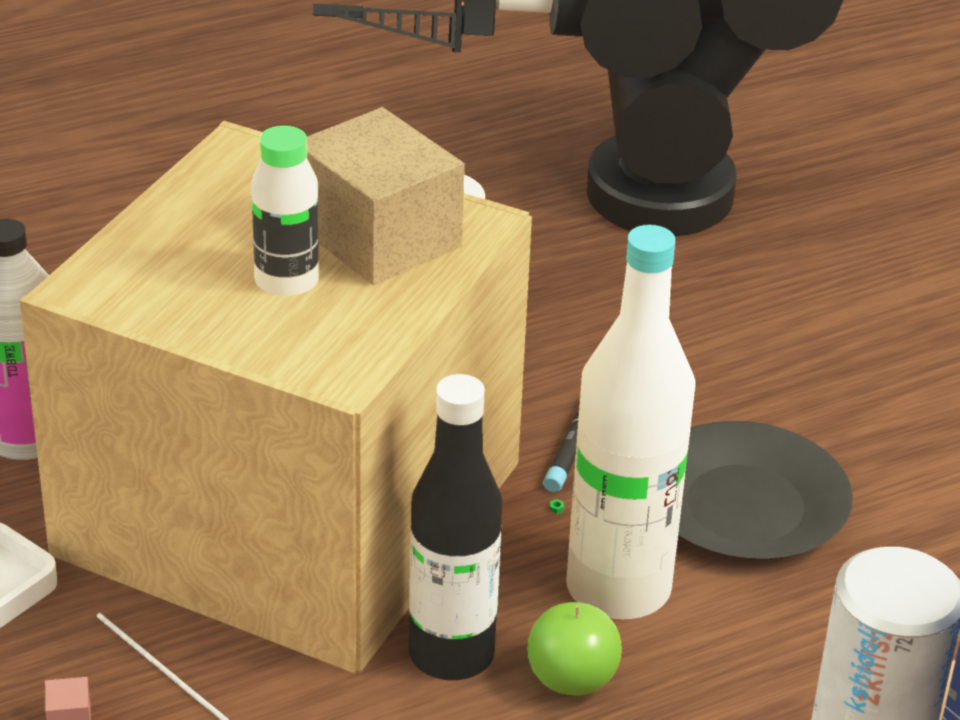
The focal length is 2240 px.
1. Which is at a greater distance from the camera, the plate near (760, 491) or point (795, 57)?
point (795, 57)
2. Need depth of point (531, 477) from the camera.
approximately 1.71 m
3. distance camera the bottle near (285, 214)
approximately 1.46 m
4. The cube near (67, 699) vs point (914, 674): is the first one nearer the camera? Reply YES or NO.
NO
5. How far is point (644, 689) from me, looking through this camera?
approximately 1.54 m
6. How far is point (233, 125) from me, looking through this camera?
approximately 1.66 m
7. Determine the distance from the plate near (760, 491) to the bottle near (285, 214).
approximately 0.46 m
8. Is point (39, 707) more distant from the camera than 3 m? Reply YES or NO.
NO
